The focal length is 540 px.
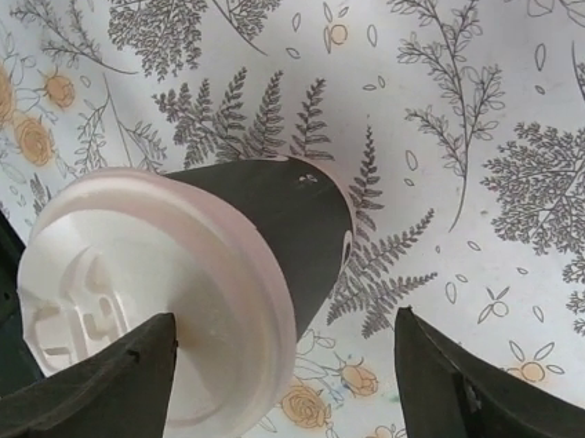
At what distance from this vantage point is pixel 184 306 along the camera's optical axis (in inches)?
5.60

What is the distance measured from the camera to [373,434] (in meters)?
0.27

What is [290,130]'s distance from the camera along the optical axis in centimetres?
24.4

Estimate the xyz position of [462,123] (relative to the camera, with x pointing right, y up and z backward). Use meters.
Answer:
(0.066, 0.037, -0.212)

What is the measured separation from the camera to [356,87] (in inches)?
8.91

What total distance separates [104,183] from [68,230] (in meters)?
0.02

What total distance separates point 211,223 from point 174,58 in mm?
146

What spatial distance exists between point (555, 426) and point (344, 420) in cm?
22.0

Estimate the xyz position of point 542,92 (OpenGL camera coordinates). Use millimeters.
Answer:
(90, 45, -198)

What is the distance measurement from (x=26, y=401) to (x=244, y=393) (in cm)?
6.8

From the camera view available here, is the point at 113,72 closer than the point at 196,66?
No

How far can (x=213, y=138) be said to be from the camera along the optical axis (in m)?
0.26

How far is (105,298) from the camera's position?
15.3 centimetres

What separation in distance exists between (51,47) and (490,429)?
0.29m

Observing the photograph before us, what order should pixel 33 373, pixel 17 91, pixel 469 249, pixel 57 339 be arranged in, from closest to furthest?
pixel 57 339, pixel 469 249, pixel 17 91, pixel 33 373

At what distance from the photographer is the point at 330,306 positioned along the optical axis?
261 mm

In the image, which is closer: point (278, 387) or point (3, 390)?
point (278, 387)

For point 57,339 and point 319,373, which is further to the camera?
point 319,373

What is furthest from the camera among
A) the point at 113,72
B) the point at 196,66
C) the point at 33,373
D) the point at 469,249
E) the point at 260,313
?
the point at 33,373

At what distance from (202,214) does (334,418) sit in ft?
0.59

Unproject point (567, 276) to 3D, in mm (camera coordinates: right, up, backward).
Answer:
(108, -22, -211)

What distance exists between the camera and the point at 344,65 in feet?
0.74

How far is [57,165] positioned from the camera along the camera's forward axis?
0.31 m
